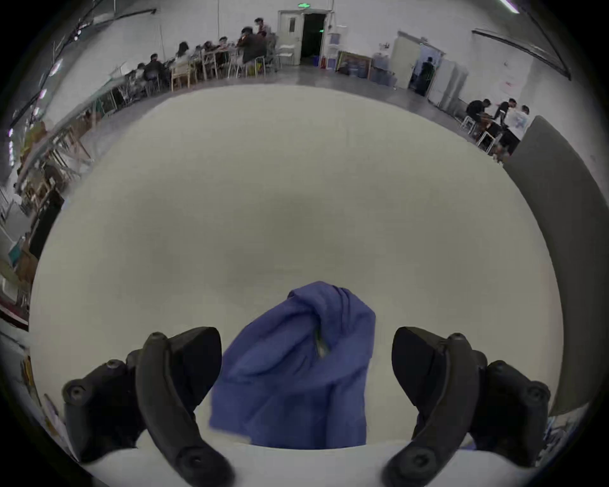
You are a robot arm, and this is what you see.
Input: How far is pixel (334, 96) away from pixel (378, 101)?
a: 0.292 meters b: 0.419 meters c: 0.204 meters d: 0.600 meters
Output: c
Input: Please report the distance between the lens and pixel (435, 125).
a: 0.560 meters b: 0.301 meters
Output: a
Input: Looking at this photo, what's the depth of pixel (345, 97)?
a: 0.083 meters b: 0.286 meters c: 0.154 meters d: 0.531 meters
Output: d
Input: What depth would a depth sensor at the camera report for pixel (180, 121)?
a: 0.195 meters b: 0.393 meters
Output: b
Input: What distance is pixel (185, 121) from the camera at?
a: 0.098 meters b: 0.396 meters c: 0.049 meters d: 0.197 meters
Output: b
